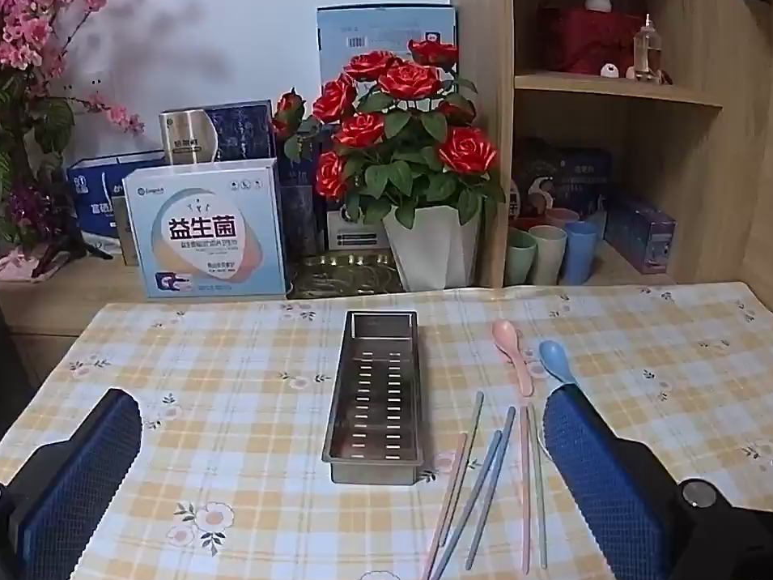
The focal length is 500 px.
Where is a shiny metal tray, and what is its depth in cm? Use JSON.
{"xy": [375, 426], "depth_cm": 50.5}
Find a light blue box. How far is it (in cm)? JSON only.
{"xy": [209, 232], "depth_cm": 84.9}
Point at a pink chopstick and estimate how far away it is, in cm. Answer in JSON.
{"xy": [443, 518], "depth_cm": 40.6}
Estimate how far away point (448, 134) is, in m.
0.646
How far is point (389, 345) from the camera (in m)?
0.646
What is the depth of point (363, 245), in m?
1.050
